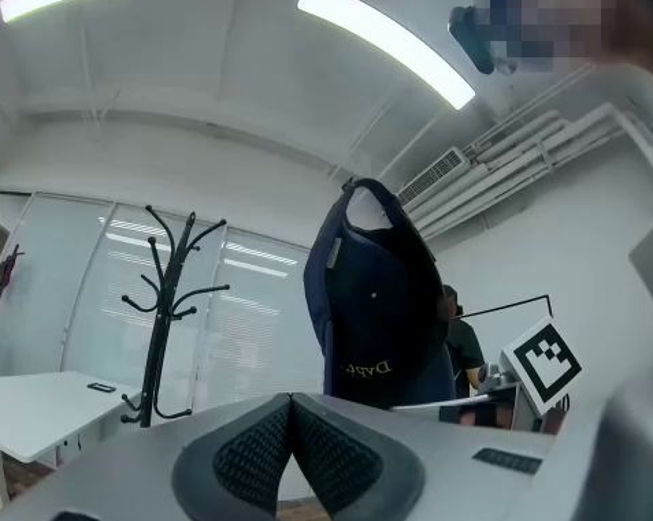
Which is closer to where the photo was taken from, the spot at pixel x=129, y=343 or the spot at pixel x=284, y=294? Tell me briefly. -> The spot at pixel x=129, y=343, by the look of it.
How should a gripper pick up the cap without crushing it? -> Pinch its fabric edge gently
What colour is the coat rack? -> Black
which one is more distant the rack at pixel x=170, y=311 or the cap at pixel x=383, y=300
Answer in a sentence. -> That's the rack.
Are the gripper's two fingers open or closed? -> The gripper is closed, with its fingertips touching.
